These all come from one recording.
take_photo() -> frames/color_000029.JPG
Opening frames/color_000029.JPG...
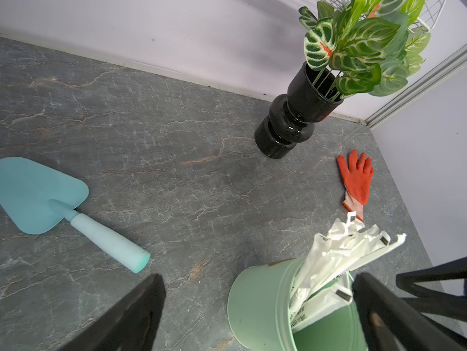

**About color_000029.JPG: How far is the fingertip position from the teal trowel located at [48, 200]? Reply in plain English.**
It's 29.9 cm.

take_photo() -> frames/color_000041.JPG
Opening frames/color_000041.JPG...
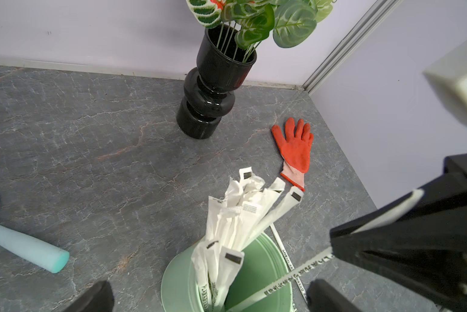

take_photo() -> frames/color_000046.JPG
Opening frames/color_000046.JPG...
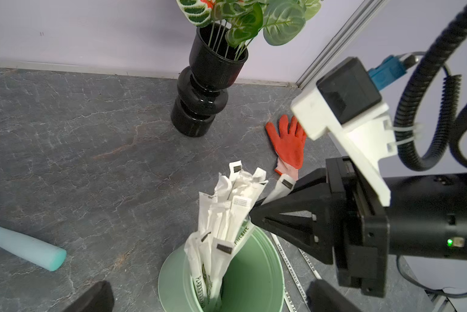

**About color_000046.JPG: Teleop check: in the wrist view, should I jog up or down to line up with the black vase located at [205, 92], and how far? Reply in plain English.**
Around 5.1 cm up, I think.

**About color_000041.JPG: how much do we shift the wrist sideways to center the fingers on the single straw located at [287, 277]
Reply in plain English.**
About 6.5 cm right.

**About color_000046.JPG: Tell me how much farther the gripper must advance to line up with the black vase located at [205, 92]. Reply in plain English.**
Around 31.5 cm to go.

